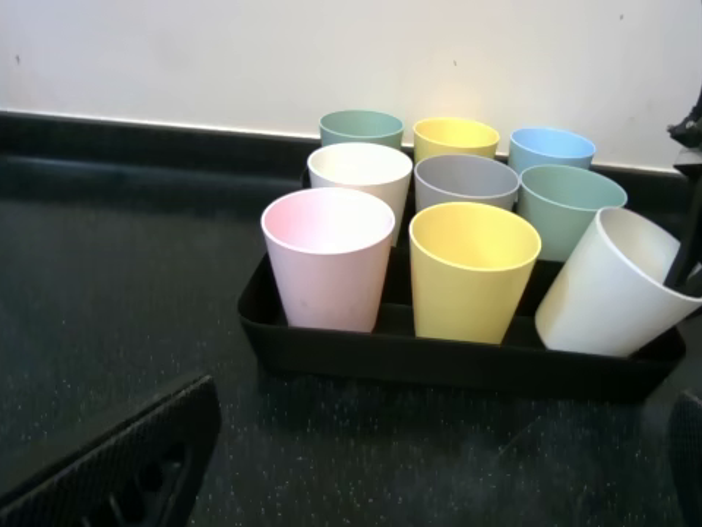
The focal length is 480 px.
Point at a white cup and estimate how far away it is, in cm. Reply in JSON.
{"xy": [613, 286], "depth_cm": 24.6}
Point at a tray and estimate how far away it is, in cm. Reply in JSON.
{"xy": [443, 365], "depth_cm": 27.7}
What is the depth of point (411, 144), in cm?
49.3
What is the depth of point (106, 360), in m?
0.288
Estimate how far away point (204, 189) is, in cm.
48.9
